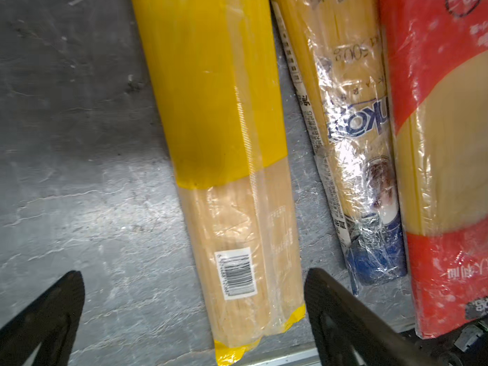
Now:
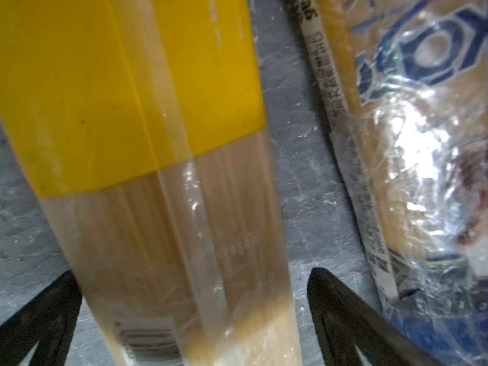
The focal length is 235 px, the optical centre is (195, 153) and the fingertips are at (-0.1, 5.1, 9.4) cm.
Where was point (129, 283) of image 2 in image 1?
[228, 232]
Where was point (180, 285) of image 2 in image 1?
[255, 231]
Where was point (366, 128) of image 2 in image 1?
[332, 154]
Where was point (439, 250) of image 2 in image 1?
[366, 211]
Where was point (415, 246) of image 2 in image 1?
[356, 211]
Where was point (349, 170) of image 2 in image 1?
[324, 174]
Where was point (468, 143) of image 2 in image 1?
[373, 160]
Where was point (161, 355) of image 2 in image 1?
[241, 271]
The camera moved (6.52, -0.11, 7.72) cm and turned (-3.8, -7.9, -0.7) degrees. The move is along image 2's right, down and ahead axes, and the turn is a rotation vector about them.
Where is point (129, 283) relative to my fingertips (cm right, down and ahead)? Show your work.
Same point in image 1: (228, 232)
Lens distortion: small
With the camera's turn undone = (228, 232) rotated by (3.8, 7.9, 0.7) degrees = (260, 218)
Disparity in x = 260 - 129 = 131 px
Pixels from centre = 260 - 195 = 65 px
Depth = (focal length * move right - pixels from centre * move ahead) / disparity = (235 * 6.52 - 65 * 7.72) / 131 = (1532.2 - 501.8) / 131 = 1030.4 / 131 = 7.9 cm
Right of the camera: about -2.2 cm
Down from the camera: about 4.1 cm
Offset = (right, down, depth) - fingertips = (-2.2, 4.1, 7.9) - (-0.1, 5.1, 9.4) = (-2.1, -1.0, -1.5) cm
If I closed now, would that point be between the fingertips? maybe
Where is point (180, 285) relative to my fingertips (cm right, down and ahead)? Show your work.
Same point in image 1: (255, 231)
Lens distortion: small
With the camera's turn undone = (255, 231) rotated by (3.8, 7.9, 0.7) degrees = (288, 218)
Disparity in x = 288 - 180 = 108 px
Pixels from centre = 288 - 195 = 93 px
Depth = (focal length * move right - pixels from centre * move ahead) / disparity = (235 * 6.52 - 93 * 7.72) / 108 = (1532.2 - 717.96) / 108 = 814.24 / 108 = 7.5 cm
Right of the camera: about -0.5 cm
Down from the camera: about 3.9 cm
Offset = (right, down, depth) - fingertips = (-0.5, 3.9, 7.5) - (-0.1, 5.1, 9.4) = (-0.4, -1.2, -1.9) cm
If I closed now, would that point be between the fingertips? no
